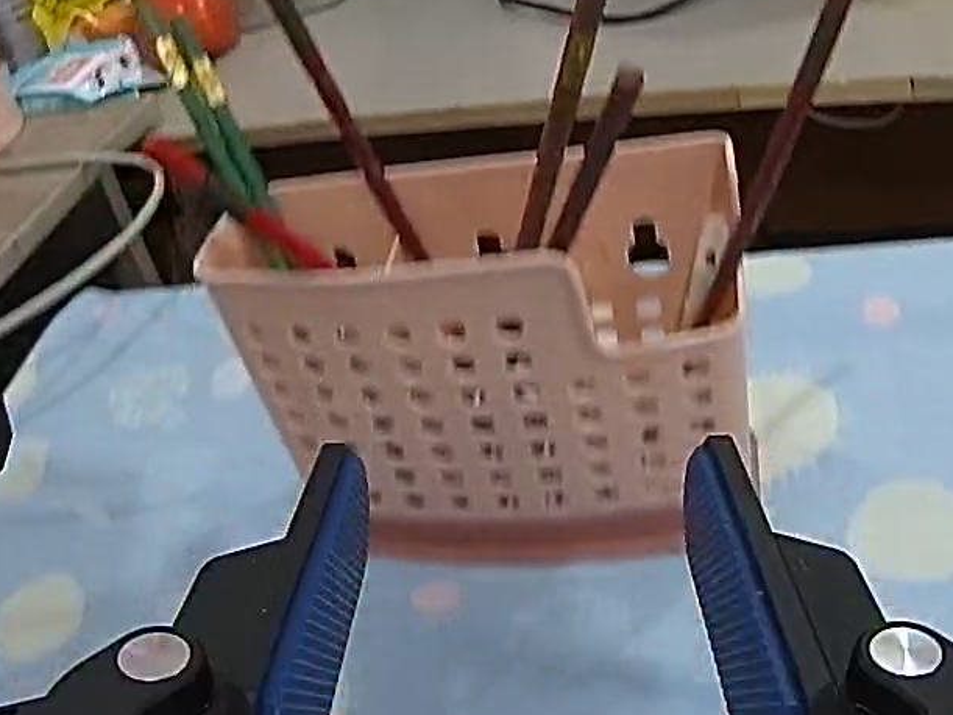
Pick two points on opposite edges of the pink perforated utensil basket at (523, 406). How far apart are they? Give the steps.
Actual size ≈ 15.8 cm
Edge pixels: (458, 162), (504, 560)
Size in the image = √((504 - 458)² + (560 - 162)²) = 401 px
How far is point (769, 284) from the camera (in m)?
0.483
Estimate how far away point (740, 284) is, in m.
0.323
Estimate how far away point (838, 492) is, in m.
0.365
